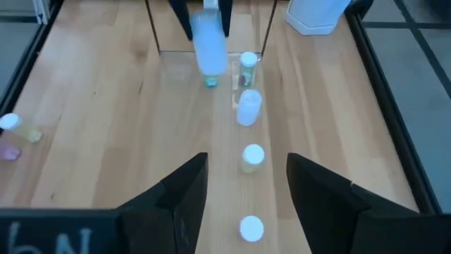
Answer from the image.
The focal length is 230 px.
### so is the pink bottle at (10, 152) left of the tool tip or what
yep

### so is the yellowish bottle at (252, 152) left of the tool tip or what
nope

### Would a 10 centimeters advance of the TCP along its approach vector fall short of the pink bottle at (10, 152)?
yep

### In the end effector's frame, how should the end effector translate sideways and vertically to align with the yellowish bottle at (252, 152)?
2.4 centimeters right / 8.0 centimeters down

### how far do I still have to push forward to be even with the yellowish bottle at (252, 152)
16.5 centimeters

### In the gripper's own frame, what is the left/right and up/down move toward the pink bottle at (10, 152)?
36.5 centimeters left / 11.7 centimeters down

